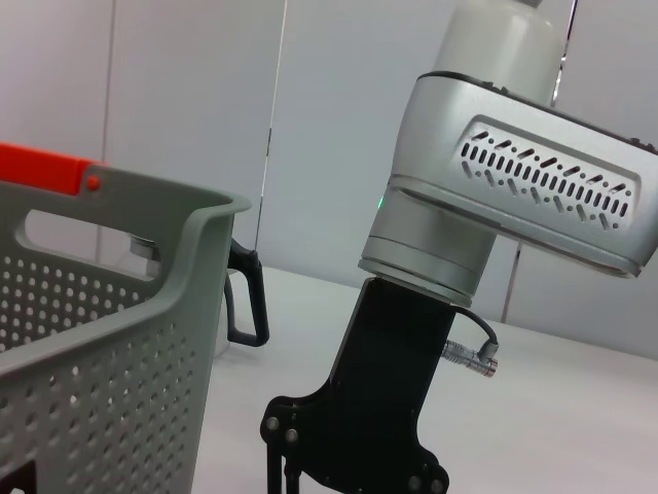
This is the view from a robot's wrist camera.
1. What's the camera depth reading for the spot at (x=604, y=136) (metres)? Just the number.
0.245
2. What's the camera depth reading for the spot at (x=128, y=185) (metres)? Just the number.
0.379
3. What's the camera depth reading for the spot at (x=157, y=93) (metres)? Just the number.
0.658
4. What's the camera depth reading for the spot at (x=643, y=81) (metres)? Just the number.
0.779
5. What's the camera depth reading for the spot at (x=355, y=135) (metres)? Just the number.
0.900
